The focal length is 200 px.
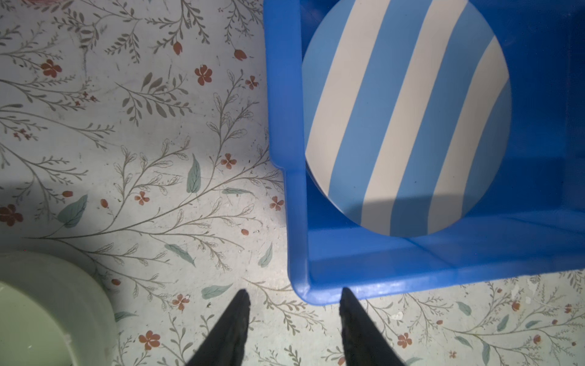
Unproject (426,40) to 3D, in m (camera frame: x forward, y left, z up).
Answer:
(0.177, -0.115, 0.115)

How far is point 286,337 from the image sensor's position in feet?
0.73

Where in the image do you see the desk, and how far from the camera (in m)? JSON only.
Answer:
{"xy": [158, 190], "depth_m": 0.198}

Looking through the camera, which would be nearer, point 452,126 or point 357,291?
point 357,291

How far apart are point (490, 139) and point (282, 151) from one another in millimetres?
204

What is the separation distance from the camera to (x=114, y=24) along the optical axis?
18.5cm

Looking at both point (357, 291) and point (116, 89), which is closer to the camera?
point (357, 291)

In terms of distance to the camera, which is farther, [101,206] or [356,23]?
[101,206]

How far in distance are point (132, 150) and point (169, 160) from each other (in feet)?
0.11

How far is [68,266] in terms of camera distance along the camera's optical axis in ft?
0.54

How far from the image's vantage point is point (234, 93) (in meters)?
0.20

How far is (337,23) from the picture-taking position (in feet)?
0.53

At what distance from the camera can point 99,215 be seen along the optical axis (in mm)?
193

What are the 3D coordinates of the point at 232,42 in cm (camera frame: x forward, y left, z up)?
(19.8, 5.8, 12.7)

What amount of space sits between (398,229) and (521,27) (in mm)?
267

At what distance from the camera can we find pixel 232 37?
198mm

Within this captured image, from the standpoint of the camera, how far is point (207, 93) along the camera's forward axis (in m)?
0.20

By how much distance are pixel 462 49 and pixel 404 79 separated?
63 millimetres
